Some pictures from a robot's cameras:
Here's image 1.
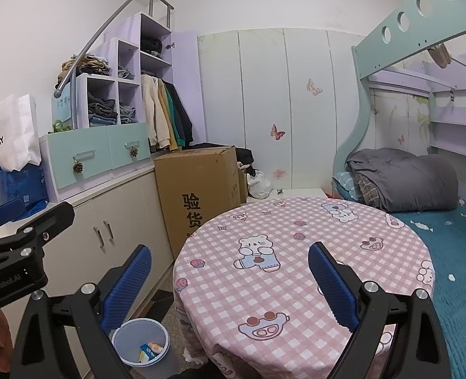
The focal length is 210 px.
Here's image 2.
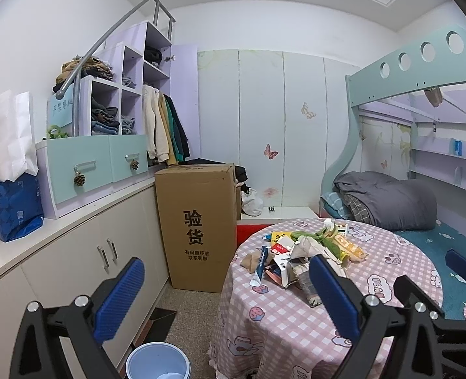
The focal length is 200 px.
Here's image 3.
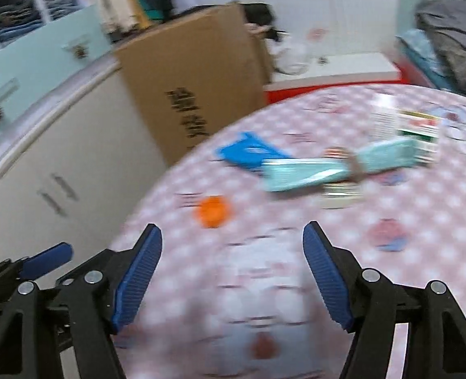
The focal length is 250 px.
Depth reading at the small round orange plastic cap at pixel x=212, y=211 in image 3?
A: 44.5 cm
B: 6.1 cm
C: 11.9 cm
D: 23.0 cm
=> D
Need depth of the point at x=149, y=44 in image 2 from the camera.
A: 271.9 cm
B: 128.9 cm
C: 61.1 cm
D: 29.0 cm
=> B
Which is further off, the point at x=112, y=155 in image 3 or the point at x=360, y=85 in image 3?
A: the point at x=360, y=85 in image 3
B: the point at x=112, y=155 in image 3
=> B
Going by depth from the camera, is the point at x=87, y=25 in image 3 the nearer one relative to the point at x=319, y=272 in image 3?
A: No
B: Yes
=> A
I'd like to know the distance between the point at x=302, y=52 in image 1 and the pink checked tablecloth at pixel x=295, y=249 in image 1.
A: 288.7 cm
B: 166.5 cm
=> B
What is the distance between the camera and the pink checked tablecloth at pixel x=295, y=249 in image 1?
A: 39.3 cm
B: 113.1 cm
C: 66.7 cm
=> A
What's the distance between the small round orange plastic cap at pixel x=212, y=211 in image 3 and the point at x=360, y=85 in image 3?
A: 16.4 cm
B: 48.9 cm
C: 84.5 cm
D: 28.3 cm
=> D
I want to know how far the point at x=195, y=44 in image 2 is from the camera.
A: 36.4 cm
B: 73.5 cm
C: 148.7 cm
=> C
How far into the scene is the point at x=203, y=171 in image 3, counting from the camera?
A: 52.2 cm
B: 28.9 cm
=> B
